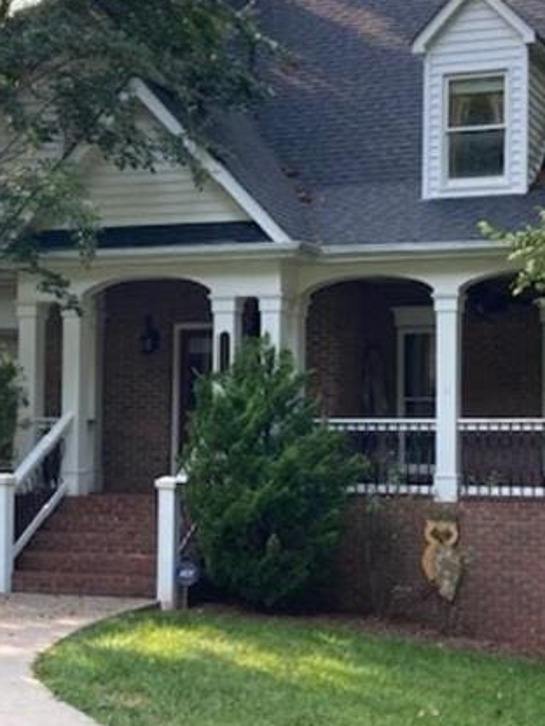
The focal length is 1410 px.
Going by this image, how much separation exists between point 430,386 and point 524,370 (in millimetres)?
1366

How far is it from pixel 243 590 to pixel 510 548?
2810mm

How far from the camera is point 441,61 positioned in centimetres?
1674

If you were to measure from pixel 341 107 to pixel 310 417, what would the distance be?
564cm

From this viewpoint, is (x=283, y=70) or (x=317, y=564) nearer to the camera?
(x=317, y=564)

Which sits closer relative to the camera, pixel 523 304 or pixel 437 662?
pixel 437 662

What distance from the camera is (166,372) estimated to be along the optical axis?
61.4 feet

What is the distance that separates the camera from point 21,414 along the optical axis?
680 inches

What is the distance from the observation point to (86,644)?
11882 mm

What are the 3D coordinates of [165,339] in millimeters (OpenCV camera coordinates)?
(-1432, -313, 18837)

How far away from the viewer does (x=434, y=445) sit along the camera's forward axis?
16297 millimetres

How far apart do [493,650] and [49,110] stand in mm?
8052

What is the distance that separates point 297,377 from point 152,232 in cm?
302

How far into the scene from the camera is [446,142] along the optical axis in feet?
54.9

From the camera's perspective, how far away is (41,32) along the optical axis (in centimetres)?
1565

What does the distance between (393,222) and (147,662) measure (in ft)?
22.6

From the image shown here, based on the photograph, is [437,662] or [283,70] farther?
[283,70]

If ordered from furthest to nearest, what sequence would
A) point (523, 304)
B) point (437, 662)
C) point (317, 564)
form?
point (523, 304)
point (317, 564)
point (437, 662)

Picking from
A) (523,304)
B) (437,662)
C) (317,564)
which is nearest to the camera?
(437,662)

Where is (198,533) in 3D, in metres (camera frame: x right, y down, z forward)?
(-0.76, 1.75, 14.44)

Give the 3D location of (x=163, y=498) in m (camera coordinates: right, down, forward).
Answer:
(-1.14, 1.42, 14.78)

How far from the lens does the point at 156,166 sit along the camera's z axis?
16.7 meters

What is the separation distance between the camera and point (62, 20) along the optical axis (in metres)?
16.0
